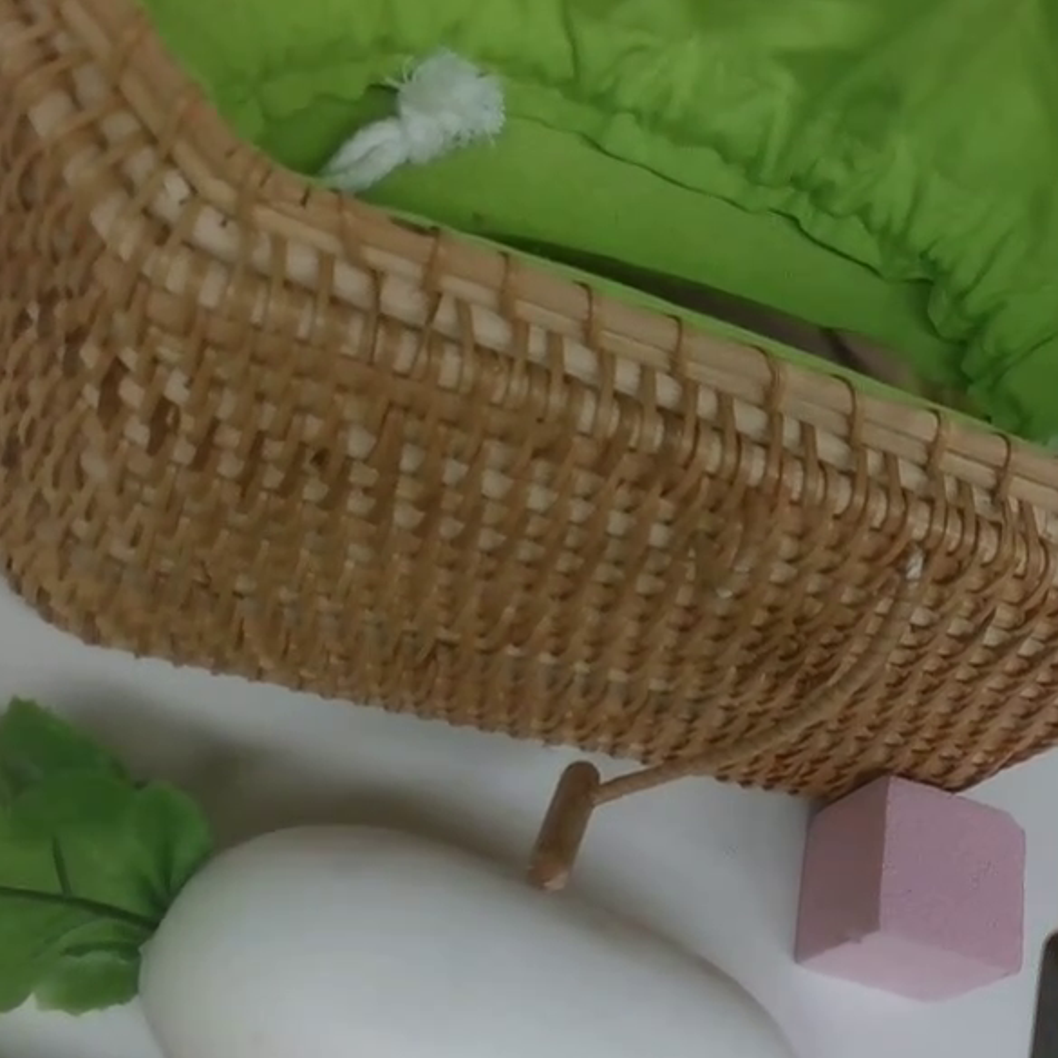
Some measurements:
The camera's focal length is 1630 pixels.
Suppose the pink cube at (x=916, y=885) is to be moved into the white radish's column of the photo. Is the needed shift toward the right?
no

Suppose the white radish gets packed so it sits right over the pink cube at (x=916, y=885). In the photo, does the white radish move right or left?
right

